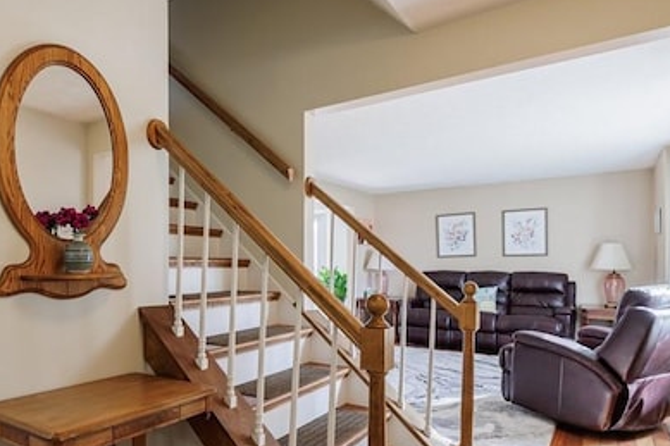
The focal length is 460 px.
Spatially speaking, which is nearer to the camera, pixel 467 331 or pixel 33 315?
pixel 33 315

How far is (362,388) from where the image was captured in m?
2.52

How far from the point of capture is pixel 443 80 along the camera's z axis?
2.48 meters

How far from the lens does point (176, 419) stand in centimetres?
134

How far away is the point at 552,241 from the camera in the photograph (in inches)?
268

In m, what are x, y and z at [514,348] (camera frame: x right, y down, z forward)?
(1.33, 0.97, 3.67)

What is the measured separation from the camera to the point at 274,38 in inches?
116

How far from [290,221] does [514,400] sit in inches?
90.7

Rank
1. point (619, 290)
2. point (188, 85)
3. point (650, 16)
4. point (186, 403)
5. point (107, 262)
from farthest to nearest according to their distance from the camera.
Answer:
point (619, 290), point (188, 85), point (650, 16), point (107, 262), point (186, 403)

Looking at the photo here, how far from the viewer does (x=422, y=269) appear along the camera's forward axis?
751cm

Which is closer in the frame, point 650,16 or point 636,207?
point 650,16

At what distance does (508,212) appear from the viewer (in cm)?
709

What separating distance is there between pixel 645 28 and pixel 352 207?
5325mm

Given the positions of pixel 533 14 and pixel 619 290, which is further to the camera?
pixel 619 290

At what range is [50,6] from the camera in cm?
156

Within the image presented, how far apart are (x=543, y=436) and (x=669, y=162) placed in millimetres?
3796

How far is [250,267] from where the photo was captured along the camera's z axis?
2923 millimetres

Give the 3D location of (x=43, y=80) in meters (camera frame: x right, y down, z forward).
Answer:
(-0.99, -0.48, 1.50)

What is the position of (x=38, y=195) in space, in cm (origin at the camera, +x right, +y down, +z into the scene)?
(-99, -9, 144)

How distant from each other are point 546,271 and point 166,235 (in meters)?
6.06

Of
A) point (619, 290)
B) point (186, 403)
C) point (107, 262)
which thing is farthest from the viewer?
point (619, 290)

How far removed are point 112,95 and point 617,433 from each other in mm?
3735

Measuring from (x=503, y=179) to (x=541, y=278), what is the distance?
1459mm
